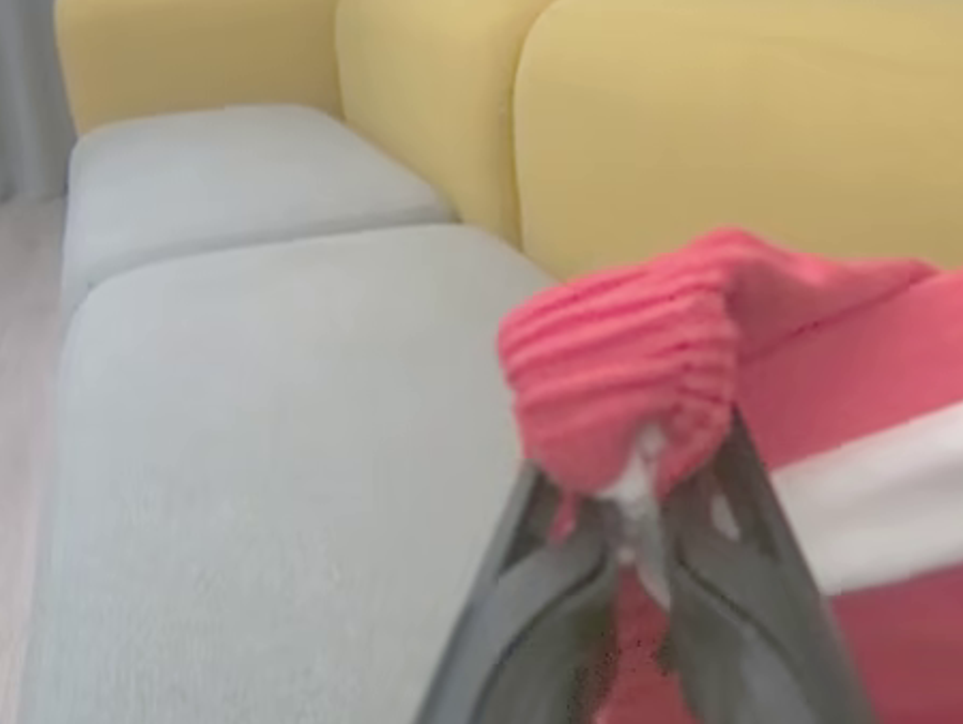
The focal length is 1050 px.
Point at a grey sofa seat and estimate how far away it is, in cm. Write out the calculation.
Location: (240, 176)
Edges: (67, 224), (377, 148)
Size in pixels = √((377 - 67)² + (224 - 148)²) = 319 px
Actual size ≈ 55.8 cm
Distance = focal length · actual size / size in pixels = 1050 · 55.8 / 319 = 183.7 cm
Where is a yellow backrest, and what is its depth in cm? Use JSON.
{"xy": [839, 116], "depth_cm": 80.7}
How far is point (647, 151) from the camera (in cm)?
109.4
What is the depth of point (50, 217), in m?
2.946
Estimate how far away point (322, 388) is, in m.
0.923
